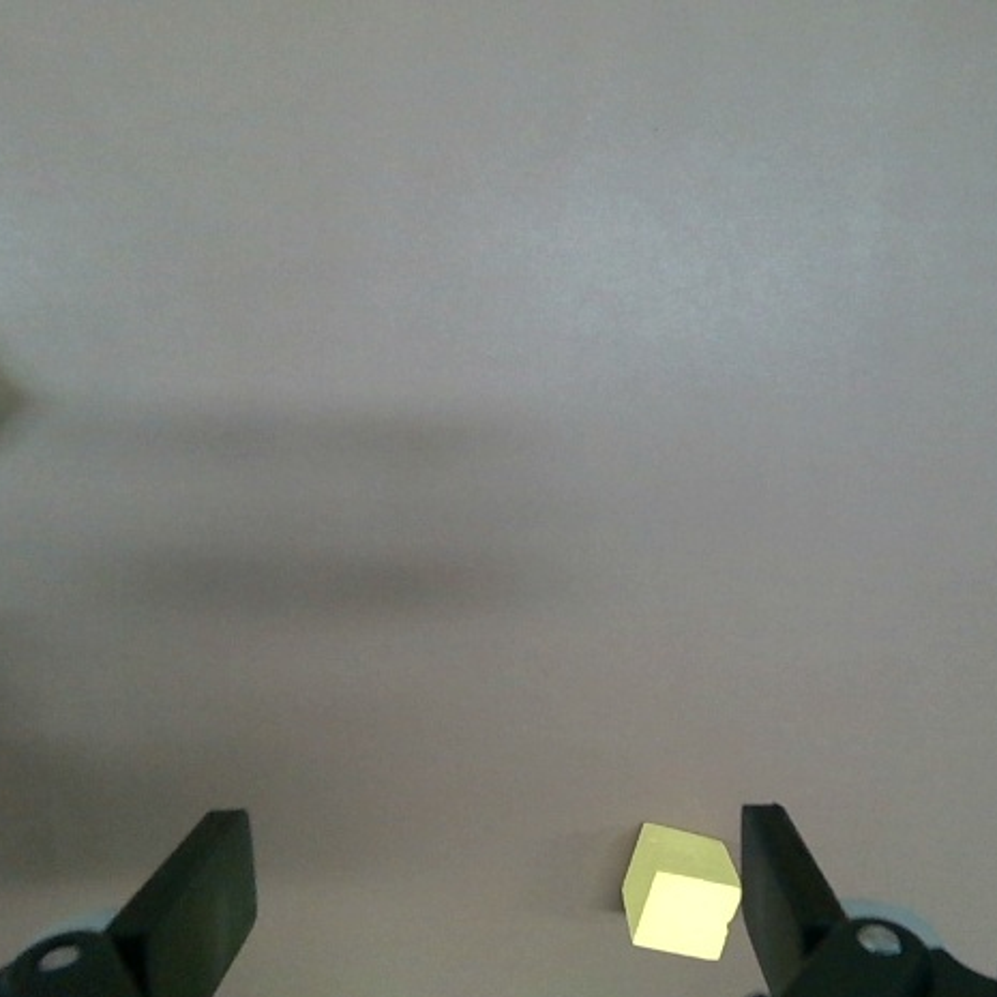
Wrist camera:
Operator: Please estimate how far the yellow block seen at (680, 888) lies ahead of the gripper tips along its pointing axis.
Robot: 36.4cm
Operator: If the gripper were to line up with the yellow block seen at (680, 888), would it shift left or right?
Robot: right
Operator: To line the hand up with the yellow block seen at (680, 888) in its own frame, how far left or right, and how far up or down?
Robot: 9.9cm to the right, 23.3cm down
